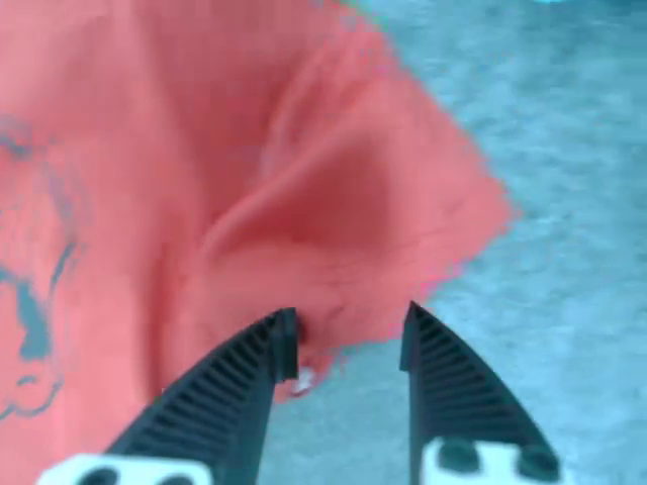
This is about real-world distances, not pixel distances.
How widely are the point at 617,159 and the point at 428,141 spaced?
0.06 metres

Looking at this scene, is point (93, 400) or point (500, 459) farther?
point (93, 400)

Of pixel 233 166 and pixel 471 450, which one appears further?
pixel 233 166

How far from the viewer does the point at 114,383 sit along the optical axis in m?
0.18

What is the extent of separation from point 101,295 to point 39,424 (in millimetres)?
63

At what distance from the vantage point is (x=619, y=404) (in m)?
0.16

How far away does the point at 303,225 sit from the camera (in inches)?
6.64

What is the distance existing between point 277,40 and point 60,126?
89 mm

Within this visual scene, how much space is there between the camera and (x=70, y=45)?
0.555 ft

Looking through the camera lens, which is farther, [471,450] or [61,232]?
[61,232]

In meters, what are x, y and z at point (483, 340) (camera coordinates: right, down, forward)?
(0.059, 0.035, 0.168)

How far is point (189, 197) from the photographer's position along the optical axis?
17.3cm

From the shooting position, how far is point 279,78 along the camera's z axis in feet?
0.54

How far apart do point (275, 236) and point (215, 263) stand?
1.01 inches

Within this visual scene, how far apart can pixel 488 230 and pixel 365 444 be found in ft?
0.31

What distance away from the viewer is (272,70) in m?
0.17

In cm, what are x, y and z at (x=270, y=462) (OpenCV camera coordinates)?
(-2.0, 8.6, 18.2)

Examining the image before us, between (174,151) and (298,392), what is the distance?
4.09 inches

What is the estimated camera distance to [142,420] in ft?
0.28

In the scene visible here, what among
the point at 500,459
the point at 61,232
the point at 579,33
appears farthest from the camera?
the point at 61,232

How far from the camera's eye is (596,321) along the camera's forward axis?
0.16 m

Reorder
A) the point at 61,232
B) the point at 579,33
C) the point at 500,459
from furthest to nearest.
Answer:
the point at 61,232 → the point at 579,33 → the point at 500,459

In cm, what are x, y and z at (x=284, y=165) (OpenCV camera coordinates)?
(-1.4, -2.9, 16.8)
